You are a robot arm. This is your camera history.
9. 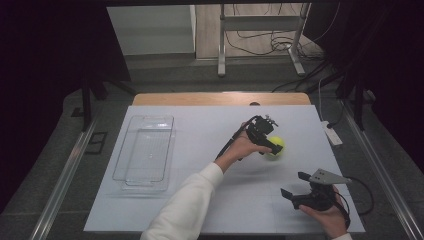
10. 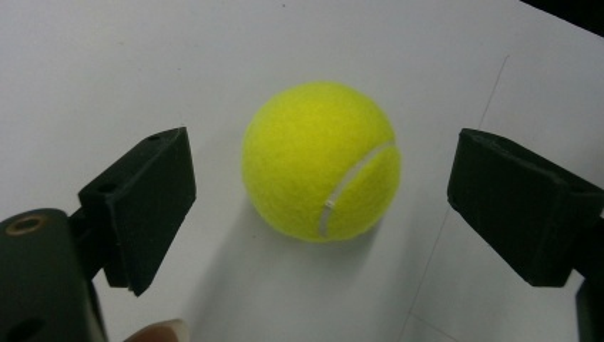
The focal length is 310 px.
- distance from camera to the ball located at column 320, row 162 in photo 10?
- Looks like 10.1 cm.
